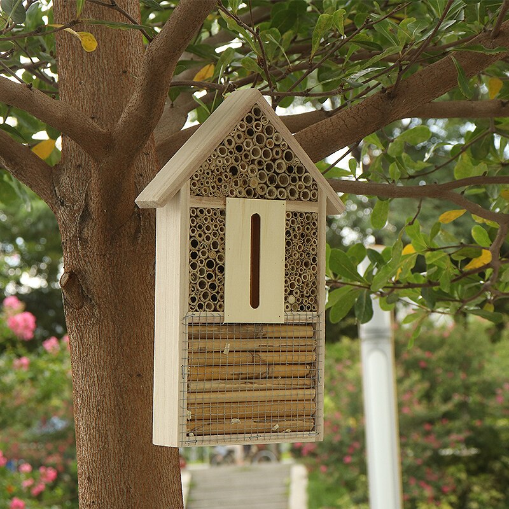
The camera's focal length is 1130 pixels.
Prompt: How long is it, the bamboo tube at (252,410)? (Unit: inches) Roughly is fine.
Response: 4 in.

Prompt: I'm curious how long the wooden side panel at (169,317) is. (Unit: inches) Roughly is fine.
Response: 9 in.

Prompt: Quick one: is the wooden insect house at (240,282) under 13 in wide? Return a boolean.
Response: True

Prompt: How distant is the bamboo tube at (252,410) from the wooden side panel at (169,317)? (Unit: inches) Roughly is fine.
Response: 4 in.

